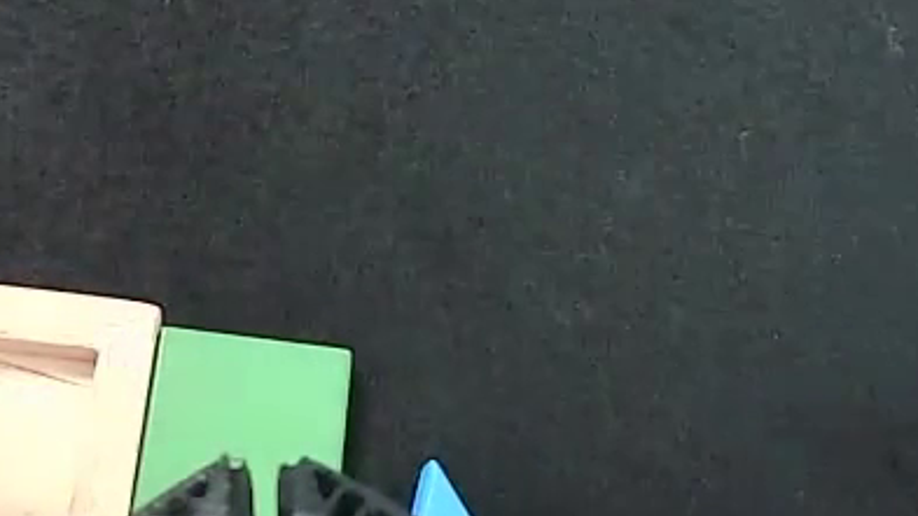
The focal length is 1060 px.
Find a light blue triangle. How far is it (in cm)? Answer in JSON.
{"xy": [451, 507], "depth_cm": 18.6}
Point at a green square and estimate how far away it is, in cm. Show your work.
Pixel: (265, 402)
Opposite edges: (149, 416), (342, 448)
Apparent span = √((342 − 149)² + (448 − 416)²) = 196 px
Actual span ≈ 3.4 cm
Depth = focal length × actual span ÷ apparent span = 1060 × 3.4 ÷ 196 = 18.4 cm
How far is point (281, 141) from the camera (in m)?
0.21
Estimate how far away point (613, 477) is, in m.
0.20
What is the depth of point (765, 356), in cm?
21.3
